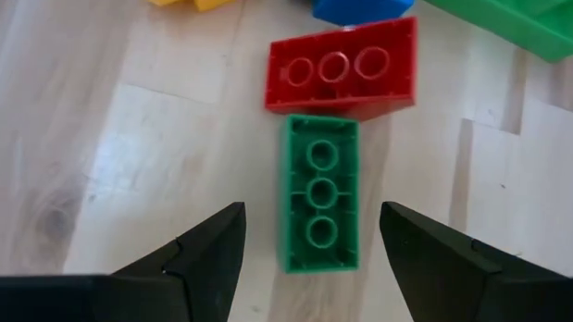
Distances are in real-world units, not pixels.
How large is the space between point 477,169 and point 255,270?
136 mm

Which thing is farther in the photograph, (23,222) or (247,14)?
(247,14)

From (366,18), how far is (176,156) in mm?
112

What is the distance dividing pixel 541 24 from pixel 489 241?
126 millimetres

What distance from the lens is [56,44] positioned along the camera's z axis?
12.7 cm

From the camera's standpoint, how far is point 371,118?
0.517 ft

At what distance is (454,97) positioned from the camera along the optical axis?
0.561 feet

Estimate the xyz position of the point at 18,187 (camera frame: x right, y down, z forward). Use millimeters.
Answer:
(-107, 11, 119)

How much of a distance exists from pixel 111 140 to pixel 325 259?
0.341 ft

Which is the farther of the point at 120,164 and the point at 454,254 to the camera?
the point at 120,164

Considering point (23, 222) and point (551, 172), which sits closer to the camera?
point (23, 222)

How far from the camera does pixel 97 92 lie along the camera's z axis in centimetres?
12.9

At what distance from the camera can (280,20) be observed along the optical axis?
0.151 meters

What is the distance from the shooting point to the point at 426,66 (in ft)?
0.552

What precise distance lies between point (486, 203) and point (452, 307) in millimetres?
128

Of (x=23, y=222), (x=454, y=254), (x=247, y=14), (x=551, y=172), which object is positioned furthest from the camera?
(x=551, y=172)

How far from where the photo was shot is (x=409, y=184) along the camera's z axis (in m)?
0.159

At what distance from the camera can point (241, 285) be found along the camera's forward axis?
0.444ft

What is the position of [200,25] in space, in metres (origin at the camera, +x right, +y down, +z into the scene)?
(-0.041, -0.064, 0.141)

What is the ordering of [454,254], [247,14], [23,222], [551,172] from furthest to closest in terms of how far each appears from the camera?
[551,172] → [247,14] → [23,222] → [454,254]

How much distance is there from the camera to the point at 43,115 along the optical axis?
12.3 cm

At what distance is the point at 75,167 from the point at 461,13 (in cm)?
21.5

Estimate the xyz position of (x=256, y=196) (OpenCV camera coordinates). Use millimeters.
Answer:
(-14, 17, 140)
